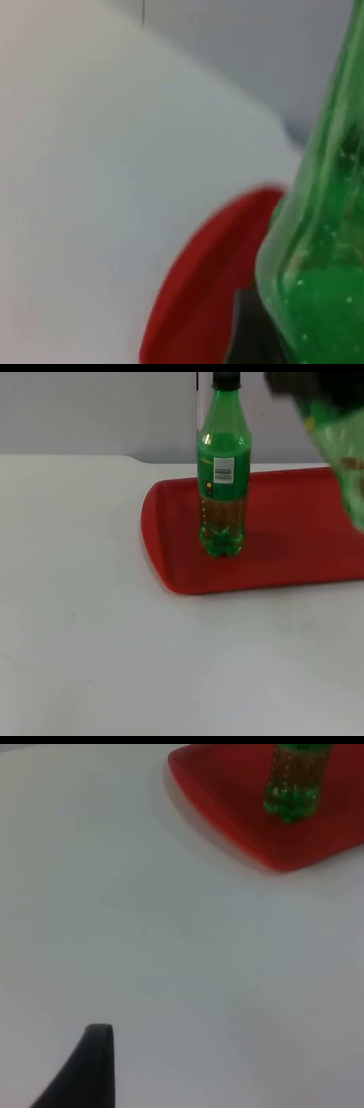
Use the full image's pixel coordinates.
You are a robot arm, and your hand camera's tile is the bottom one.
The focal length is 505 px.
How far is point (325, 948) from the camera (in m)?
0.474
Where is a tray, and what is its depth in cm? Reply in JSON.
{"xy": [231, 802], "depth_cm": 61.1}
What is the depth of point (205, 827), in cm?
59.4
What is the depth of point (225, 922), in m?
0.500
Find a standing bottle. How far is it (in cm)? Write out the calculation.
Location: (294, 769)
Edge pixels: (272, 760), (324, 769)
Size in the image = sqrt((324 - 272)^2 + (769 - 760)^2) = 53 px
Actual size: about 5.4 cm
Depth = focal length * actual size / size in the image = 505 * 5.4 / 53 = 51.5 cm
